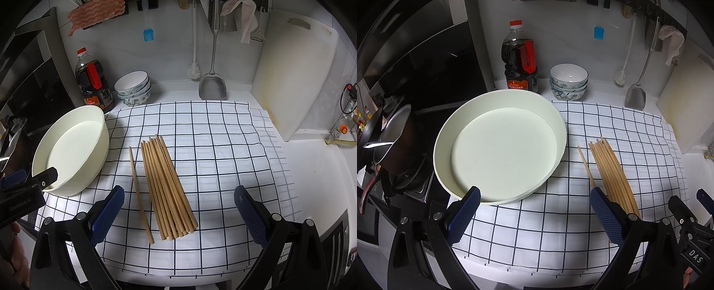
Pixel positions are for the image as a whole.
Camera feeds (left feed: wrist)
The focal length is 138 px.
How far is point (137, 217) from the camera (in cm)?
24.3
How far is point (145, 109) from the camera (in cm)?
40.1
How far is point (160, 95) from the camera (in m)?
0.475
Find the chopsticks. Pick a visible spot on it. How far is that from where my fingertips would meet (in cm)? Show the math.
Where the fingertips would meet: at (180, 189), depth ≈ 12.9 cm
Chopsticks: at (167, 185), depth ≈ 28.1 cm
Ahead = object depth - fingertip depth = 28.1 - 12.9 = 15.2 cm
Right of the fingertips ≈ -2.6 cm
Down from the fingertips ≈ 3.3 cm
Distance = √(ahead² + right² + down²) = √(15.2² + (-2.6)² + 3.3²) = 15.8 cm
